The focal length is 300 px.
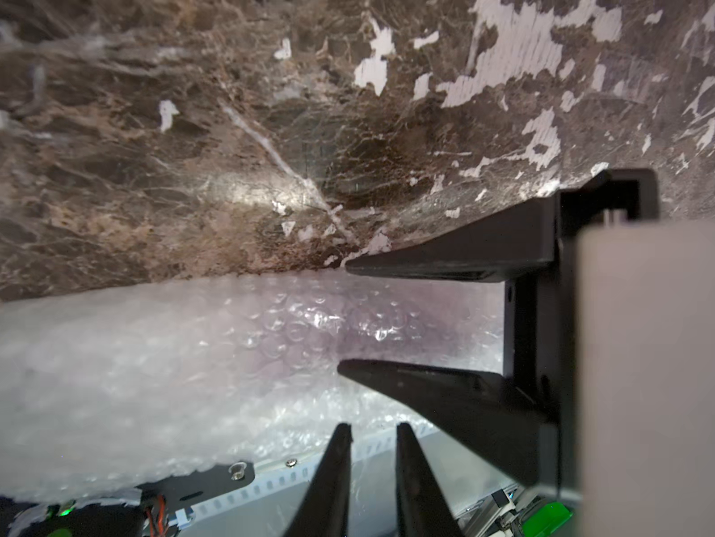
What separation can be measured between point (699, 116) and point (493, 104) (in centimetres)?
18.8

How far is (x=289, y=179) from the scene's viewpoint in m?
0.137

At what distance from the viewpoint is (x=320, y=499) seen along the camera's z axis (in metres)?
0.065

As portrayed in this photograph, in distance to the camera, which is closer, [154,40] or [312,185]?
[154,40]

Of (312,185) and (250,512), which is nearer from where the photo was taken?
(312,185)

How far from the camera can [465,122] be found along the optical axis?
14.8cm

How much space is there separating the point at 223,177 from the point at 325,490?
0.112 meters

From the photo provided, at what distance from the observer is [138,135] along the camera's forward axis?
0.365 ft

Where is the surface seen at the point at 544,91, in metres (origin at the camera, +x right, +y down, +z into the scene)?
(0.099, -0.087, 0.153)

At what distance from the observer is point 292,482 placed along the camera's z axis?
11.56 inches

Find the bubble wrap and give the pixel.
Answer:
(140, 372)

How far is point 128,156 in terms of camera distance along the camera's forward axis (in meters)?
0.114

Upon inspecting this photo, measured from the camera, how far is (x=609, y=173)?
8.8 cm

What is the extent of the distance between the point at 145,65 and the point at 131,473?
144 millimetres

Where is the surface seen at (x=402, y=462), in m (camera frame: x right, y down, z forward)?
(0.012, 0.048, 0.079)

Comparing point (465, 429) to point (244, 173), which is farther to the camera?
point (244, 173)

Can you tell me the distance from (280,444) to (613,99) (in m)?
0.255

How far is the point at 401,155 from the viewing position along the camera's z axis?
147 millimetres
